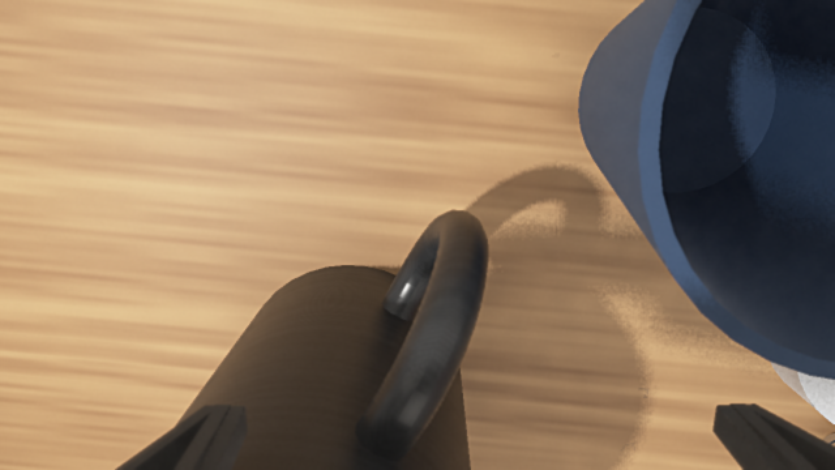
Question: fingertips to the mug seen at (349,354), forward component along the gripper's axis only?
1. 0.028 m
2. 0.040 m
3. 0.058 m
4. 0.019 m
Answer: 2

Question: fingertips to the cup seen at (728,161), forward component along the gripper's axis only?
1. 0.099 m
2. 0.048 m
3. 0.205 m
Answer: 1

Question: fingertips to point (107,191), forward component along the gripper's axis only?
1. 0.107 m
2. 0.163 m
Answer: 1

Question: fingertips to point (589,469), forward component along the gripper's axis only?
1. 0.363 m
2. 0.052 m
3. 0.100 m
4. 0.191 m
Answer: 3

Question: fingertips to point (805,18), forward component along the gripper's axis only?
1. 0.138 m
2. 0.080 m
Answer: 2

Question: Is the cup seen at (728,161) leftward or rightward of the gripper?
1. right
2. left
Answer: 1

